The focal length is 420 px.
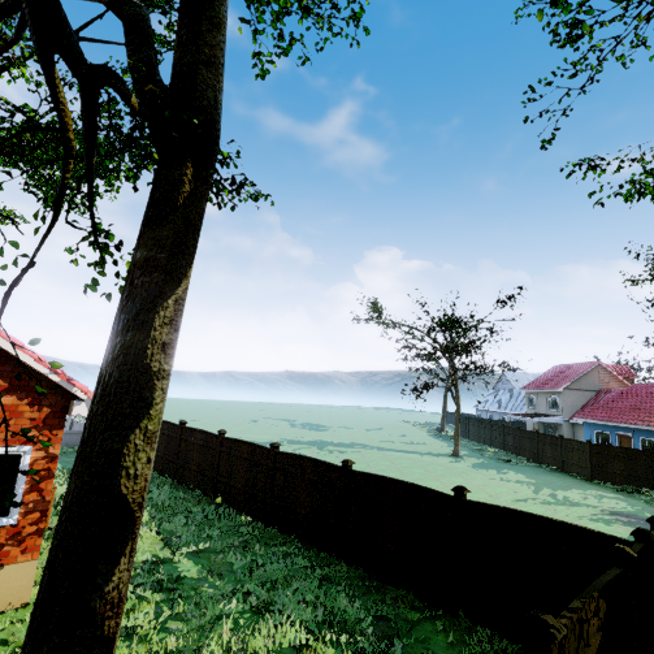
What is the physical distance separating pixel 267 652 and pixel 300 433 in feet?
121

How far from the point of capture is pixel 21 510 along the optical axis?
811 cm

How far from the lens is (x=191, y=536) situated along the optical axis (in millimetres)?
12114

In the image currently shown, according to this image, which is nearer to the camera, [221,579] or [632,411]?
[221,579]

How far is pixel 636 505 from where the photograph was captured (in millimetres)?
21926

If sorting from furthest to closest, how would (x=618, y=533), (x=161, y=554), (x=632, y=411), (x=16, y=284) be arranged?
(x=632, y=411) > (x=618, y=533) > (x=161, y=554) > (x=16, y=284)

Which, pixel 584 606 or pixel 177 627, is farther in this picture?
pixel 177 627

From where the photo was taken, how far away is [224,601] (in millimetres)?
8392

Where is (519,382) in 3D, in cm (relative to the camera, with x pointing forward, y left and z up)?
(6699, -3007, -853)

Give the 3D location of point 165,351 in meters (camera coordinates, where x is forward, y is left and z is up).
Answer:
(4.83, 1.89, -0.28)

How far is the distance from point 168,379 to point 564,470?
33.2 meters

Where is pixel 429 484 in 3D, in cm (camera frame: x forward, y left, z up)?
(2264, -534, -816)

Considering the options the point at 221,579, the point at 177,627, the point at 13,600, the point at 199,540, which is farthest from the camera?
the point at 199,540

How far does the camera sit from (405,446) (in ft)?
132

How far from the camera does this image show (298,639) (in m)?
7.81

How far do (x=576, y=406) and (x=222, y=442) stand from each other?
41909 mm

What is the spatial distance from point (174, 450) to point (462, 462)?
861 inches

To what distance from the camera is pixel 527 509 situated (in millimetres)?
19149

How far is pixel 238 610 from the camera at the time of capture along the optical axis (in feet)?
28.4

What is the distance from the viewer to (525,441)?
120 feet

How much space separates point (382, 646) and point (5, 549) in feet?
23.3

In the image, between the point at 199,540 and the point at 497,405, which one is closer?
the point at 199,540

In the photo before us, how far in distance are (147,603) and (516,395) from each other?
63.5 m
